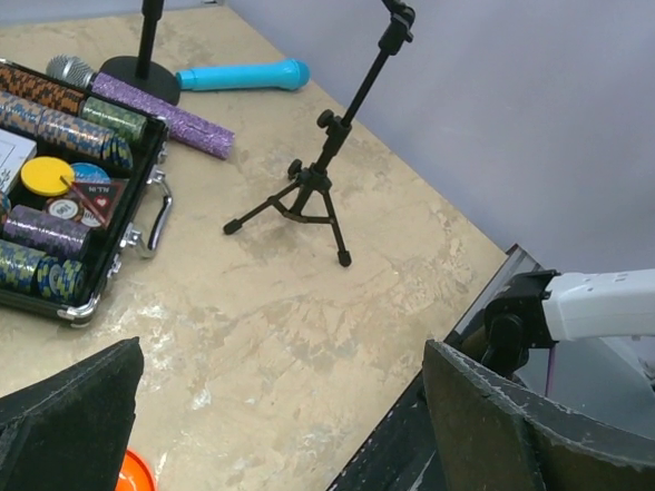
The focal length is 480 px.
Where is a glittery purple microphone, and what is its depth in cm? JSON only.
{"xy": [201, 134], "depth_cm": 61.9}
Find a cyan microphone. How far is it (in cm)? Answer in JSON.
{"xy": [285, 75], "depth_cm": 78.2}
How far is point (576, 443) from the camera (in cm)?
7.1
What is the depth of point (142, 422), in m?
0.415
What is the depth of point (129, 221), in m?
0.486
